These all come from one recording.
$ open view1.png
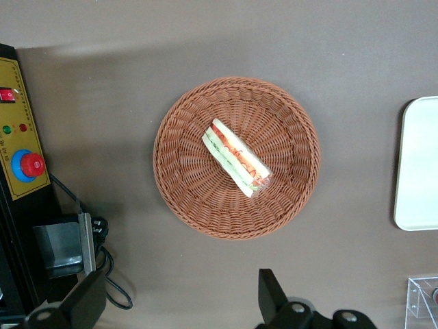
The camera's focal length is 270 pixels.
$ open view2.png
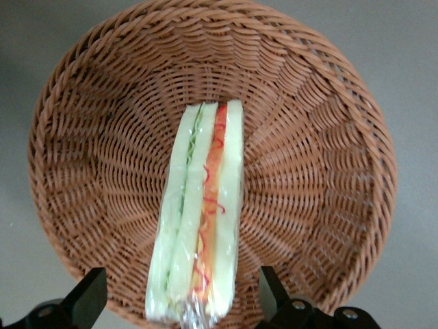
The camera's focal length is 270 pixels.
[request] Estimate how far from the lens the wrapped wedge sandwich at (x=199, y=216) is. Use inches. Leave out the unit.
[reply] 6.5
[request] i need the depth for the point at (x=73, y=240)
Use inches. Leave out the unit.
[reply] 9.9
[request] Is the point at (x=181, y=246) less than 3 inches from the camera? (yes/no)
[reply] no
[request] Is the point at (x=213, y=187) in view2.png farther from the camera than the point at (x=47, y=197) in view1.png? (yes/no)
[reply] no
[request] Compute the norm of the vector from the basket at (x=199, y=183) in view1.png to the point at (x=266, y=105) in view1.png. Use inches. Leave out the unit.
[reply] 7.6
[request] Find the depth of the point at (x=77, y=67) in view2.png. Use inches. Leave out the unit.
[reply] 7.6
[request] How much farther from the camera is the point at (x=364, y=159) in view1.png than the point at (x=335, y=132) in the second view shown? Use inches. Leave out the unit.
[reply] 12.4
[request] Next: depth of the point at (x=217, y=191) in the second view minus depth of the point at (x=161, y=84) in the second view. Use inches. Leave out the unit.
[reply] -2.2
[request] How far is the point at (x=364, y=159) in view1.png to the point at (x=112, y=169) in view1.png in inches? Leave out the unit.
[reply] 19.7
